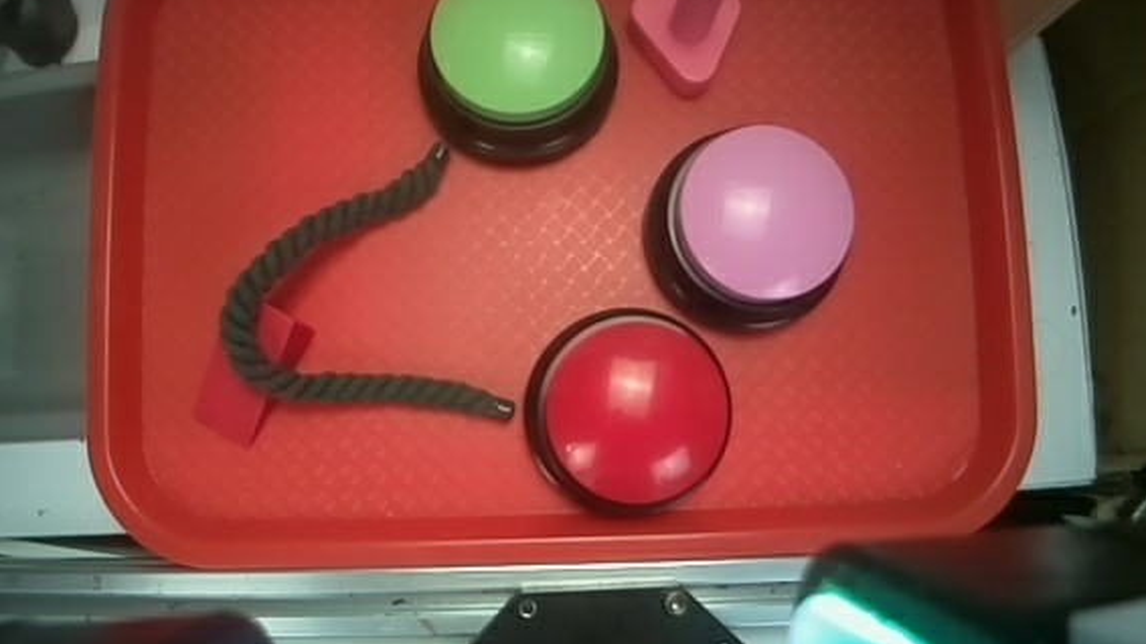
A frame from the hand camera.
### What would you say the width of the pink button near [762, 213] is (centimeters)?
7.2cm.

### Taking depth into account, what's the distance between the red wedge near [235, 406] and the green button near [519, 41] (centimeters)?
19.0cm.

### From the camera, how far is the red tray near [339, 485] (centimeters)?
28.7cm.

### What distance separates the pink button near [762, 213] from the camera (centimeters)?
25.9cm.

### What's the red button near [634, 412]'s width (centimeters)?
8.0cm.

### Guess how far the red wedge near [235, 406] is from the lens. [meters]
0.281m.

